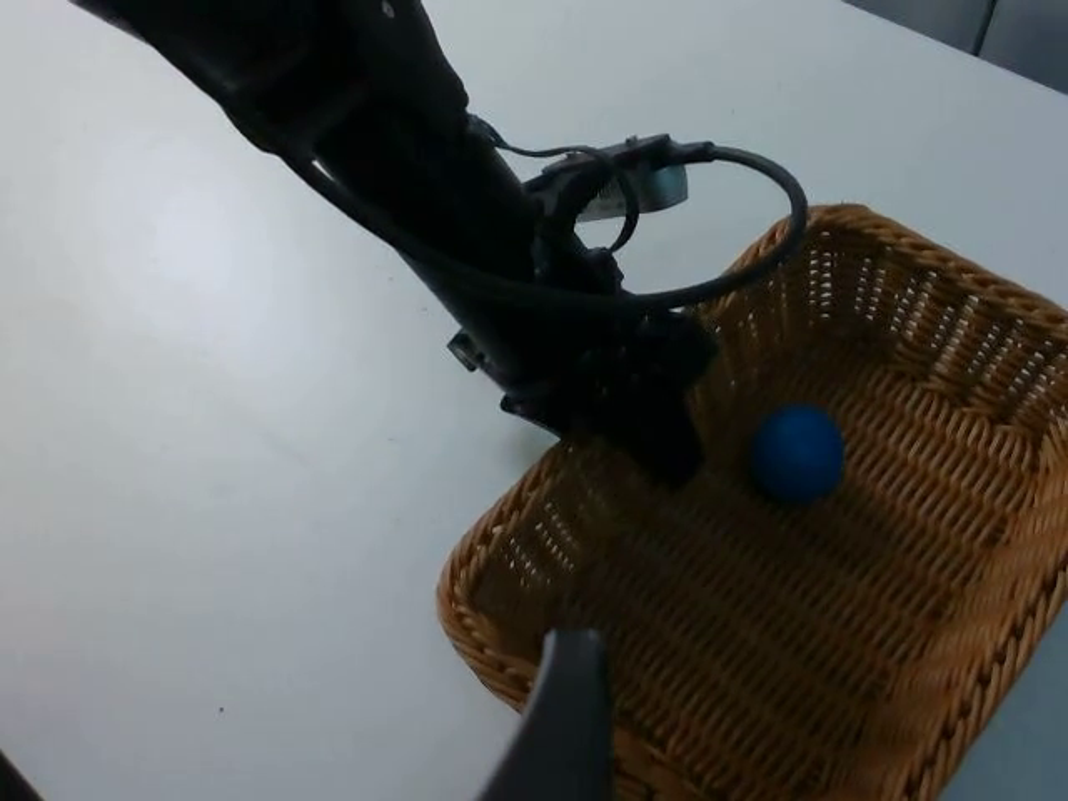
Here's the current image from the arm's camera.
(1) How wide is the ball at (796,454) from the gripper's point of view? Tell me briefly.
Solution: 40 mm
(2) Distance between the basket at (494,648) and the ball at (796,454) please
Tell me briefly.
Solution: Around 161 mm, point to point.
(3) Give the depth of the ball at (796,454) relative to the camera. Tell me briefly.
Solution: I'd say 453 mm.
